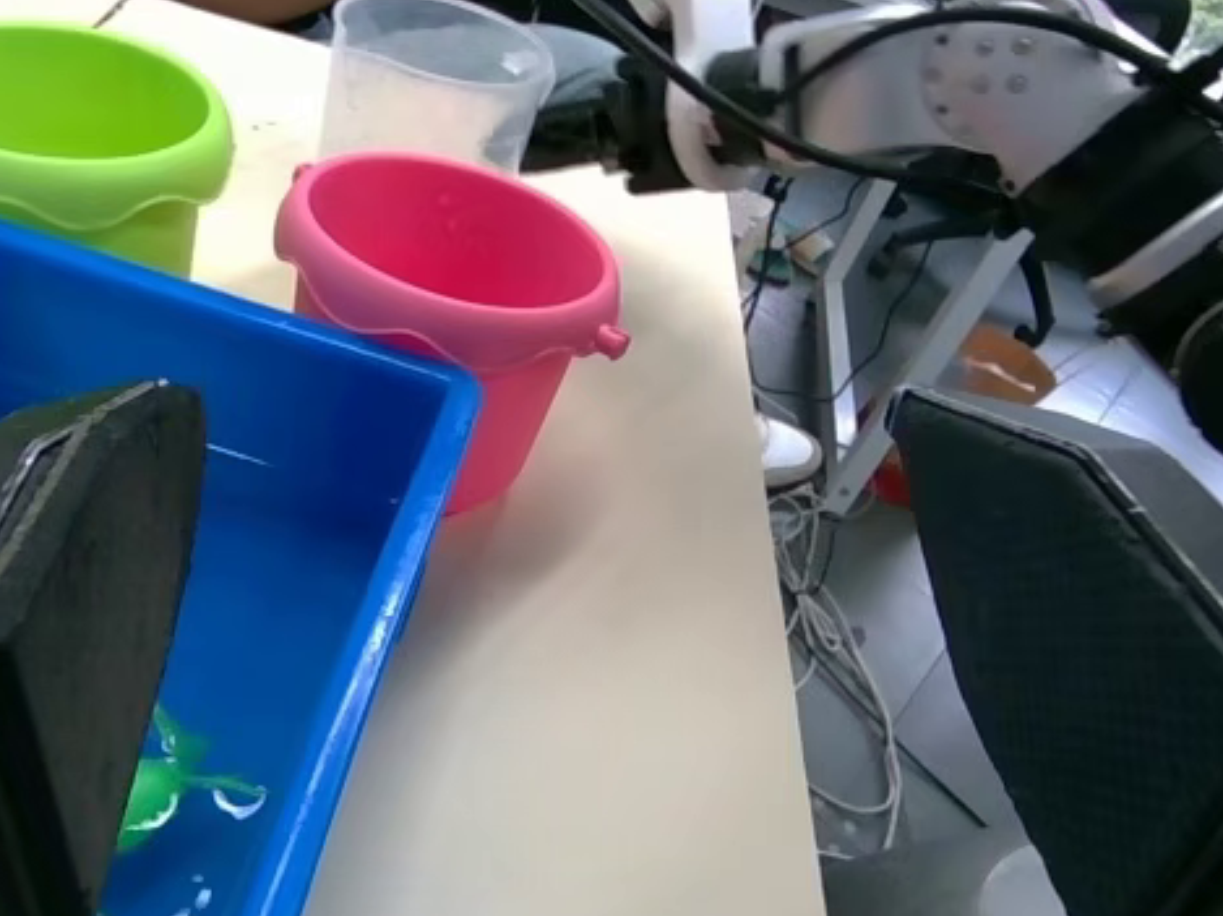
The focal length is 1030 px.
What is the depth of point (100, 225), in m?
0.32
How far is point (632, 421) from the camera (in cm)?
44.6
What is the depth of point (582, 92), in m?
0.47
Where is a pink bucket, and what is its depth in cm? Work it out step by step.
Location: (426, 254)
Opposite edges: (357, 155), (549, 406)
Apparent span = sqrt((549 - 357)**2 + (406 - 155)**2) = 316 px
Actual span ~ 11.2 cm
Distance from the camera = focal length * actual span / apparent span = 1030 * 11.2 / 316 = 36.5 cm
